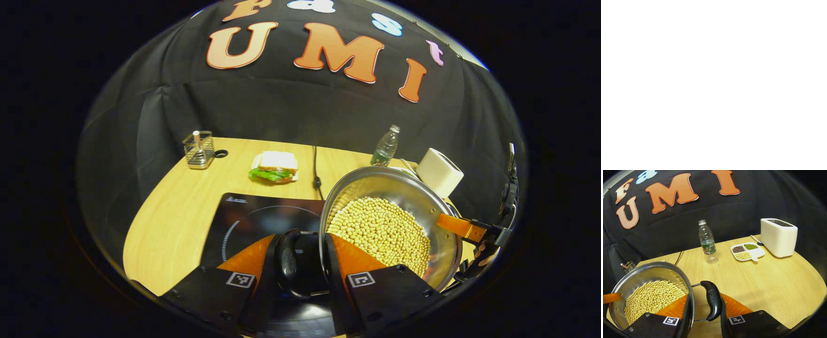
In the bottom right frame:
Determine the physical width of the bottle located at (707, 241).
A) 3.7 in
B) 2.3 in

B)

